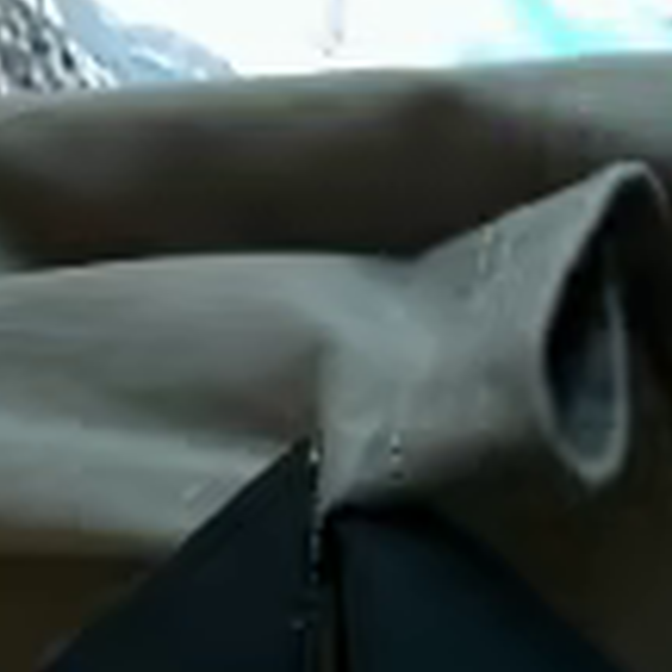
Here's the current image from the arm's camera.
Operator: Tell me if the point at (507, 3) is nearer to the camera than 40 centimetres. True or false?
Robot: True.
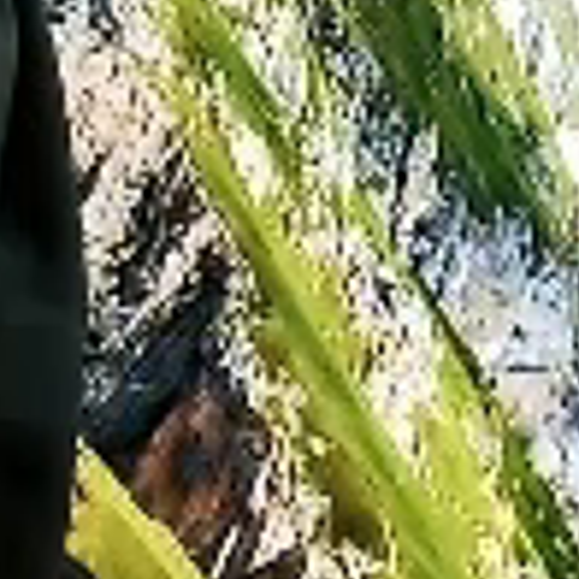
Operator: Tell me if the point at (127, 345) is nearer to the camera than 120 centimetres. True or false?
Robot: True.
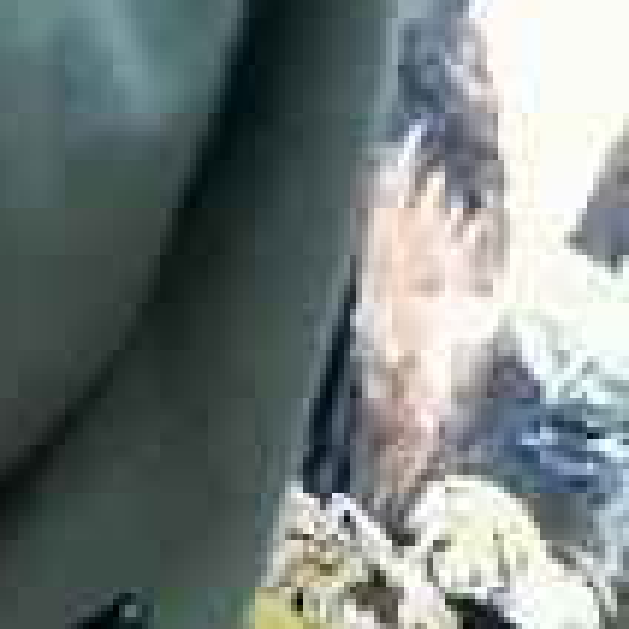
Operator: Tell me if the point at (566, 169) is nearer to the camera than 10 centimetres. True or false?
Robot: False.
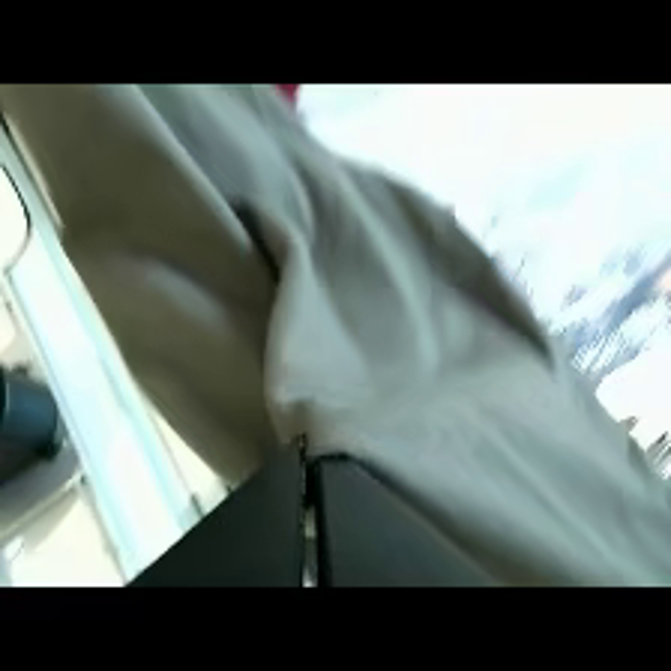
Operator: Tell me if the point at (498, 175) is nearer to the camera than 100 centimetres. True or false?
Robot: True.
